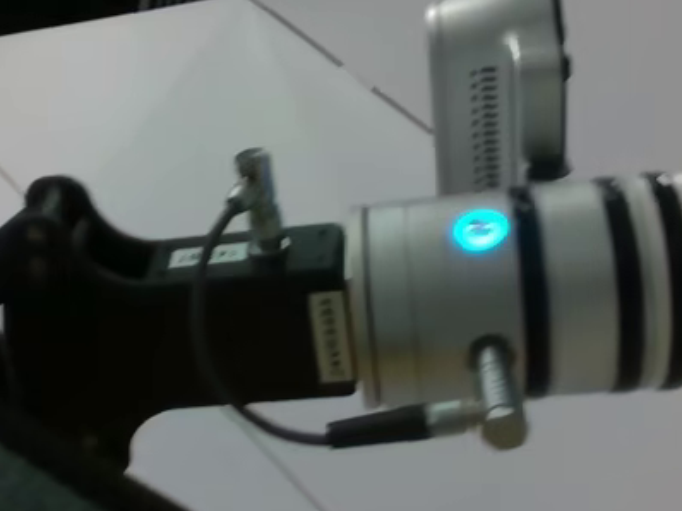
(1) Can you tell me which is farther away, pixel (398,108) or pixel (648,162)?
Solution: pixel (398,108)
(2) camera to pixel (179,213) distance pls
Roughly is fine. Say it as you would aloud.
Solution: seven hundred millimetres
(3) So how far away from us is pixel (319,6) in this picture? Roughly is fine. Say it as you would aloud.
Solution: eight hundred eighty-six millimetres
(4) Between pixel (187,475) and pixel (396,47), what's closest to the camera?
Solution: pixel (187,475)
